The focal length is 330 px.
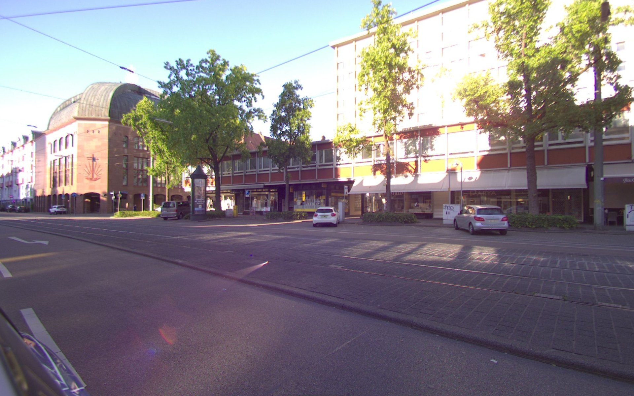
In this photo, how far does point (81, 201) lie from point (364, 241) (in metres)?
60.4

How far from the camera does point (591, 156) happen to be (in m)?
21.6

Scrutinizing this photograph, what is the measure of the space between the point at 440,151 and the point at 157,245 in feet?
95.8

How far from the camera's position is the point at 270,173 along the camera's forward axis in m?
39.2

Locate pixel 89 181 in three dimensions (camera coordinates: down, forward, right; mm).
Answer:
(-2581, 56845, -38323)

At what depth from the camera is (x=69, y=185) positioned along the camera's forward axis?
59.4m

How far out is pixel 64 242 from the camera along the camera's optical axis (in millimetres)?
12715

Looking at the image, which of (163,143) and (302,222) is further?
(163,143)

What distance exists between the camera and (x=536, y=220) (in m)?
18.7

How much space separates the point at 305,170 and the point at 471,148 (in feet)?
55.1

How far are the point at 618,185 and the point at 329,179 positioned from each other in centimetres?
2245

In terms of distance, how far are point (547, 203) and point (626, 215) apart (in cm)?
765

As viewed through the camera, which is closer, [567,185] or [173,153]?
[567,185]

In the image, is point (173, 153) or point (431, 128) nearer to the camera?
point (431, 128)

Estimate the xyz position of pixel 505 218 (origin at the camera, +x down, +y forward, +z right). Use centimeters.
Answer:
(109, 1684, 990)

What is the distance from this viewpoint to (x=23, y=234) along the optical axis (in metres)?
16.5

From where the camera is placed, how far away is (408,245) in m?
11.3

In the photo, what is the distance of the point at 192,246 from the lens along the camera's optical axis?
35.8 feet

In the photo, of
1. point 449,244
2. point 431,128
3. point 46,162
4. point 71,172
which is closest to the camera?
point 449,244

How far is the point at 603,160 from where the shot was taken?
1822 centimetres

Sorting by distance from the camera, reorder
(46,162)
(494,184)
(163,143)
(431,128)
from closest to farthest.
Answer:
1. (494,184)
2. (431,128)
3. (163,143)
4. (46,162)

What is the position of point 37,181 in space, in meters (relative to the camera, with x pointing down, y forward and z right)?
(-3.56, 75.23, -62.73)

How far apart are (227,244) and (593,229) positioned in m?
20.0
